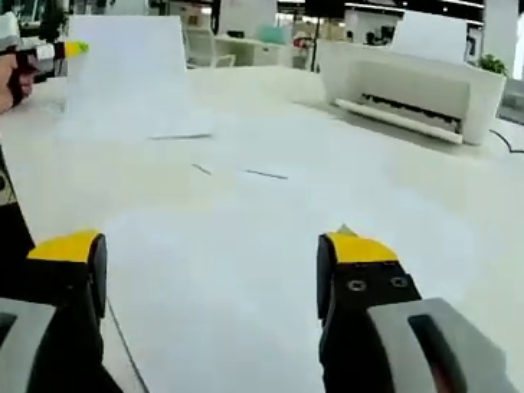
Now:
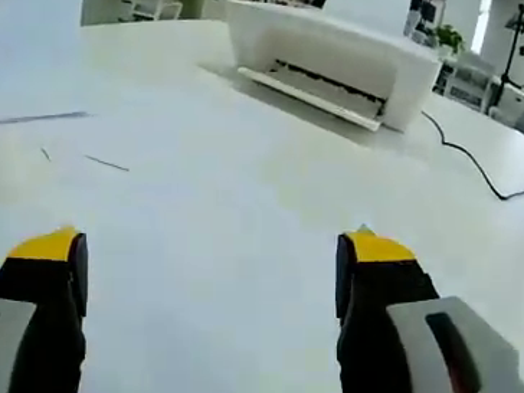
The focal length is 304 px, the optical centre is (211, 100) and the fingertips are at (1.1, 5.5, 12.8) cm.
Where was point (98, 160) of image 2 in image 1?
[254, 172]
